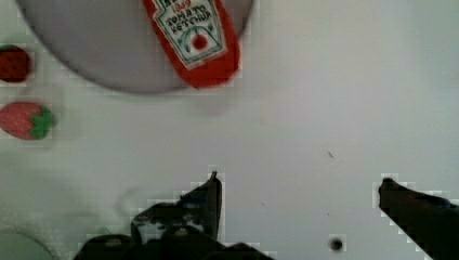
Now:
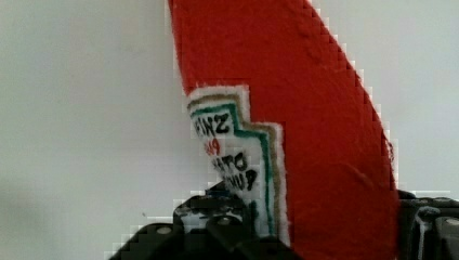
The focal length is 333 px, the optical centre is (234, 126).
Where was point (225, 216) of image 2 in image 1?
on the gripper
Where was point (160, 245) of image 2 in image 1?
on the gripper
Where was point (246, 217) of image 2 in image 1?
on the gripper
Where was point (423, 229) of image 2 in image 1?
on the gripper
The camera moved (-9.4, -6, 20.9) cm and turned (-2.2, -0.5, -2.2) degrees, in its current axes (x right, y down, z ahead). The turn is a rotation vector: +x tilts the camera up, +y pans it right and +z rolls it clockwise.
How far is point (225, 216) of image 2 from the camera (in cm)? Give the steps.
In image 1: it moves with the camera, so can't triangulate
Depth by eye ≈ 11.4 cm
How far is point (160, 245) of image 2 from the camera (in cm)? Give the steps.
In image 1: it moves with the camera, so can't triangulate
Depth by eye ≈ 9.3 cm
